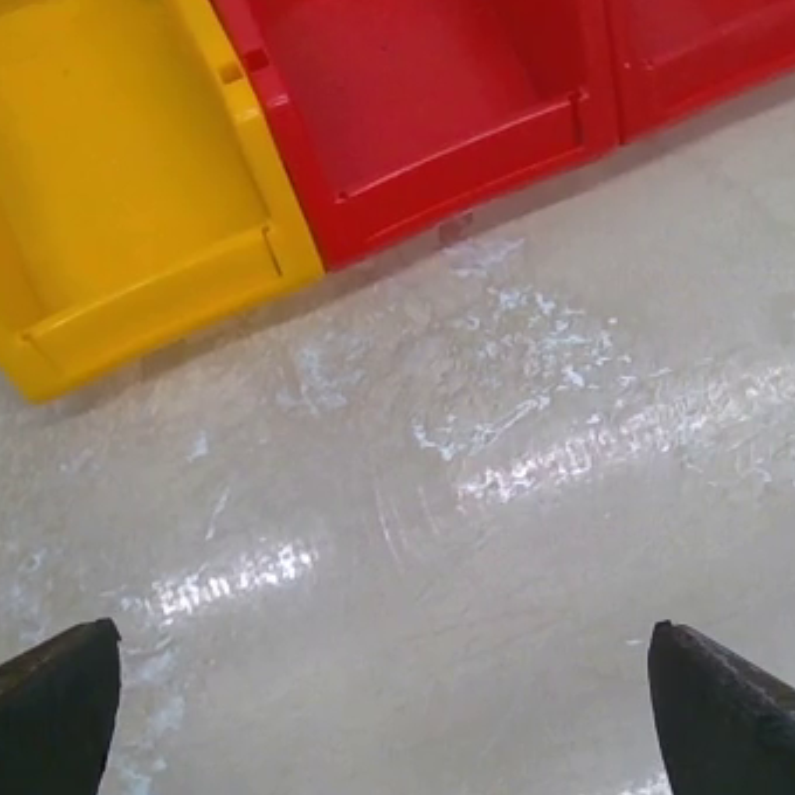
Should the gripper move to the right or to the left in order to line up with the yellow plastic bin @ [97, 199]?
left

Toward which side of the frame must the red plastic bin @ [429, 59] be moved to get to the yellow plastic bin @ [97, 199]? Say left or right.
left

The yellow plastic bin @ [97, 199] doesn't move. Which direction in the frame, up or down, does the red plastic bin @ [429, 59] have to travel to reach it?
down

